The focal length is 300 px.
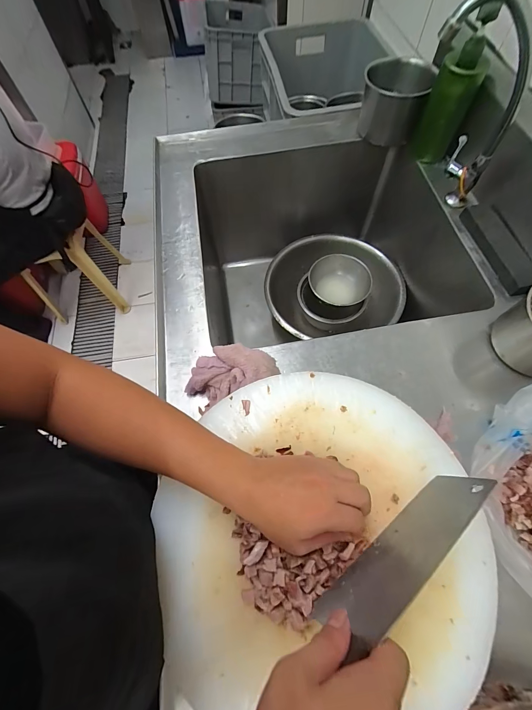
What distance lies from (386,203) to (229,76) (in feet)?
5.645

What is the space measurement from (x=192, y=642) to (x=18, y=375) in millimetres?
292

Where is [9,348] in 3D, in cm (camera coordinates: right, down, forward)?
(-21.5, -0.5, 25.2)

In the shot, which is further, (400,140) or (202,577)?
(400,140)

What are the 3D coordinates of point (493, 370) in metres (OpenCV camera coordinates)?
(0.398, 0.027, 0.524)

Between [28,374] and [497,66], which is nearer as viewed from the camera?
[28,374]

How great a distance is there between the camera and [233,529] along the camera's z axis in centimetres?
32.3

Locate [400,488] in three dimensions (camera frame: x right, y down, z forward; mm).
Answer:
(148, 147, 332)

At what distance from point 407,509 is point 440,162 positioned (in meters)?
0.754

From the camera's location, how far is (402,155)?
0.730 meters

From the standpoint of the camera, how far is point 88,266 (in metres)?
1.362

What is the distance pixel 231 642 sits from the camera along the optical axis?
28.2 centimetres

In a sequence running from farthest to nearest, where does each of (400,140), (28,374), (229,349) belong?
(400,140) → (229,349) → (28,374)

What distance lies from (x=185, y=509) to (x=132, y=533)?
80 millimetres

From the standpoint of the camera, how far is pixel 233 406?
14.83 inches

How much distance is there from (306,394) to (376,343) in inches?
7.52

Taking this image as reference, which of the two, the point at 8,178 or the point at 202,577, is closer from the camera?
the point at 202,577

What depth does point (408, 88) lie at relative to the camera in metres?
0.695

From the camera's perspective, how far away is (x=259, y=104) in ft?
6.468

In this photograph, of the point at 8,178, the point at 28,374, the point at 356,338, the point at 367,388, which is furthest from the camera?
the point at 8,178

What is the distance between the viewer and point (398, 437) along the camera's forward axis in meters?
0.357

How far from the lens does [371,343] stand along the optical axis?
1.636ft

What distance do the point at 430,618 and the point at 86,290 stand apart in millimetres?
1947
